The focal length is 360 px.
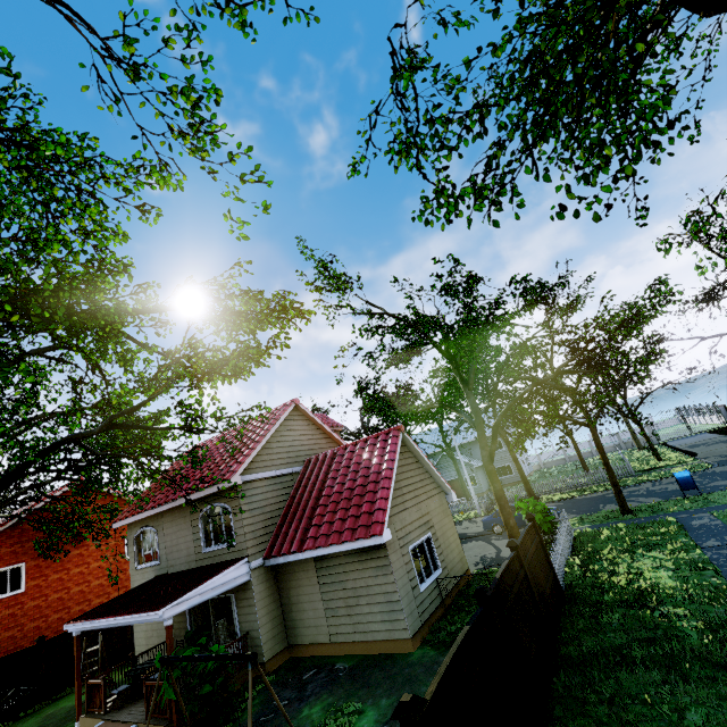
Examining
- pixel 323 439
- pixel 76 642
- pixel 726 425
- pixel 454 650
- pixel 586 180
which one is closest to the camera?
pixel 586 180

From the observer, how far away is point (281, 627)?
12.9m

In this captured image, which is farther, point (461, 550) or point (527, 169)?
point (461, 550)

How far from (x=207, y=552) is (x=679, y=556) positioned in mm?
16593

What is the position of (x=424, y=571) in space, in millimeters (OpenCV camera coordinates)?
(2274, 7800, 13602)

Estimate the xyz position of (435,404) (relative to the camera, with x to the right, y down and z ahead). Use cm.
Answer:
(369, 212, 1858)

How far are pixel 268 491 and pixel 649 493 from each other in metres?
22.3

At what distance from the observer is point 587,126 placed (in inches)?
160

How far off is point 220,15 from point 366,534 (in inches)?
621

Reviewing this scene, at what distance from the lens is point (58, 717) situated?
527 inches

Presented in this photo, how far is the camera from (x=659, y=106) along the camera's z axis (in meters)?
3.68

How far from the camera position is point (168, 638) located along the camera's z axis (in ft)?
33.1

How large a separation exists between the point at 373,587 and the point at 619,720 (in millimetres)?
6709

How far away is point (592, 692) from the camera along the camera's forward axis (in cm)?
694

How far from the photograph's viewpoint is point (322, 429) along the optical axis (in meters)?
19.2

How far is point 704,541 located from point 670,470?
1744 centimetres

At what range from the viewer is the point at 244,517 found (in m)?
13.4

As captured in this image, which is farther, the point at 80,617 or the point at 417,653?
the point at 80,617

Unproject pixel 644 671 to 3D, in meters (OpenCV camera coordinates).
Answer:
(5.49, 6.03, 7.10)

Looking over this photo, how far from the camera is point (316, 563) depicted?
12.7 metres

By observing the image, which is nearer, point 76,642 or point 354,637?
point 354,637

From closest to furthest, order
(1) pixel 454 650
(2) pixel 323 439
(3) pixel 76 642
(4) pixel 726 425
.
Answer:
(1) pixel 454 650 → (3) pixel 76 642 → (2) pixel 323 439 → (4) pixel 726 425

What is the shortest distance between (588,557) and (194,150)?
1916 cm
